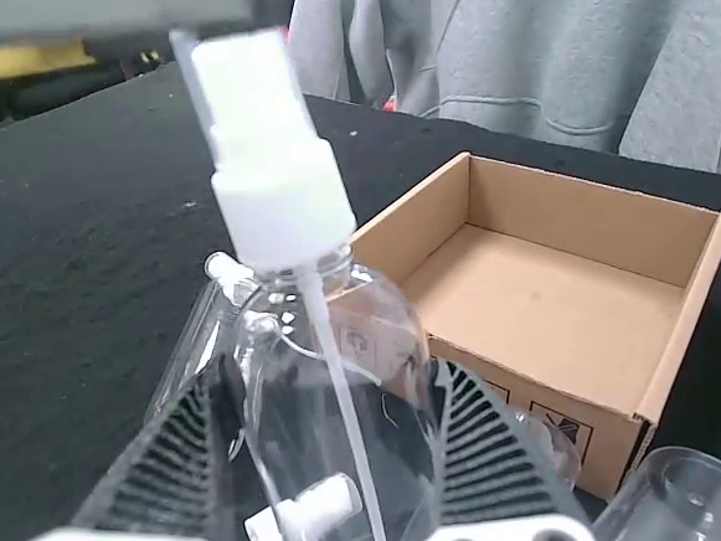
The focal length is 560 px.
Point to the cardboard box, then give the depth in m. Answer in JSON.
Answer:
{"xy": [700, 287], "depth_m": 0.243}

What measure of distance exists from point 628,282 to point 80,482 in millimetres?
304

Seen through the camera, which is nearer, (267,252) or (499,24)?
(267,252)

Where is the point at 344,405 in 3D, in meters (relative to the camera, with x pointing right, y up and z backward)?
(-0.003, -0.026, -0.110)

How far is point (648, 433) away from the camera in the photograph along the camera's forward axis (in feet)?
0.651

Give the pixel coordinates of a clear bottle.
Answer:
[288,393]

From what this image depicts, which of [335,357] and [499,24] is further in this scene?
[499,24]

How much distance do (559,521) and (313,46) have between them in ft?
2.369

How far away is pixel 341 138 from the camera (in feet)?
1.709

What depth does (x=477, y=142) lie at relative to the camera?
1.614ft

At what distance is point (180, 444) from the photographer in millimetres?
96

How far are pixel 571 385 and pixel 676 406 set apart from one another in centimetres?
4.5

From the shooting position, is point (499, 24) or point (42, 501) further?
point (499, 24)

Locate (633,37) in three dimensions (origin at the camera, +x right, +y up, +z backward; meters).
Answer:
(0.266, 0.227, -0.551)

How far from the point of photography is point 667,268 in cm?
32.1

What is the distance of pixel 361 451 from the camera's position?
114 mm

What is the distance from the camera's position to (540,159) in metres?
0.457

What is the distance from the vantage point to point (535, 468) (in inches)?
3.53

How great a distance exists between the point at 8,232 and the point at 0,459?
0.752 feet
